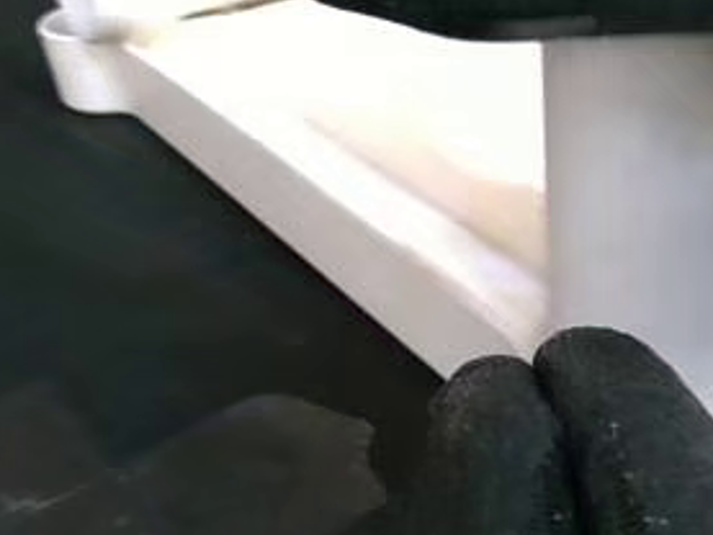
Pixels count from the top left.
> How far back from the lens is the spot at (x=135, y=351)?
0.272 m
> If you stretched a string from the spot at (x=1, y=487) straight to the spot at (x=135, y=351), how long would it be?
0.049 m
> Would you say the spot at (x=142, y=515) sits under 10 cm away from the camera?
No
